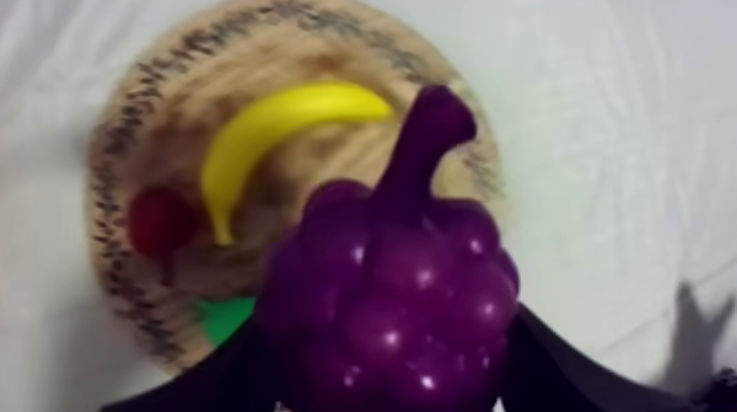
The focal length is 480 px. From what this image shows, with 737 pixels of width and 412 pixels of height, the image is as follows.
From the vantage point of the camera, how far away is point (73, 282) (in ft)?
1.09

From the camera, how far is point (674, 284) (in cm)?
40.8

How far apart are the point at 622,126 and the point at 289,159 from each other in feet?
0.99

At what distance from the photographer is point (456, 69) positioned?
1.226 feet

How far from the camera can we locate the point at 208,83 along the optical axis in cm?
34.5

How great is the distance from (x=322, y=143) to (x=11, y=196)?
0.902 feet

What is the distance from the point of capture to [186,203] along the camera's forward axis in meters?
0.34

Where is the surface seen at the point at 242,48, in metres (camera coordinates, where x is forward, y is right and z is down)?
(0.349, -0.099, -0.123)

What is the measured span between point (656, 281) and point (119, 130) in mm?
503

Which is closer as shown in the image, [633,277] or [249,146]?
[249,146]

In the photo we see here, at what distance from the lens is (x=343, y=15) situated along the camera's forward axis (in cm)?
36.1

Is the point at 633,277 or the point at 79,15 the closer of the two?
the point at 79,15

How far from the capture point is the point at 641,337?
40.3 cm

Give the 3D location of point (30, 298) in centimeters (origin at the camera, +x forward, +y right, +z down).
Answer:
(32.5, -28.9, 7.9)

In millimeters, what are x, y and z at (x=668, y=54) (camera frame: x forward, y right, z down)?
(407, 314, -158)

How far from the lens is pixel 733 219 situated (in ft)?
1.38

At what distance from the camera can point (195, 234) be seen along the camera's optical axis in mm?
347

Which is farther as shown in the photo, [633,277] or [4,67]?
[633,277]

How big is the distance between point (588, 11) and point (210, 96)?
13.81 inches

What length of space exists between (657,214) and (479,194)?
0.20 metres

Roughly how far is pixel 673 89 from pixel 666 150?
68mm
